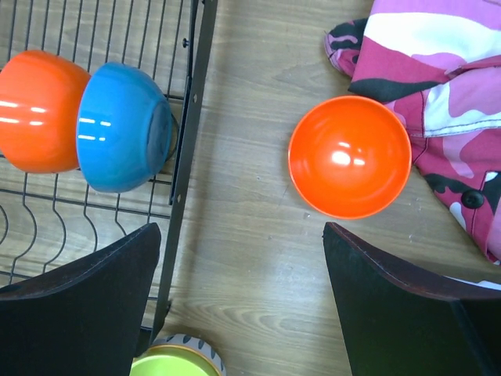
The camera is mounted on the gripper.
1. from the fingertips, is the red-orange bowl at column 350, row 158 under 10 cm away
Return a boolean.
False
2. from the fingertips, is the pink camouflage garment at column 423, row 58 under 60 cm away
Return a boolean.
True
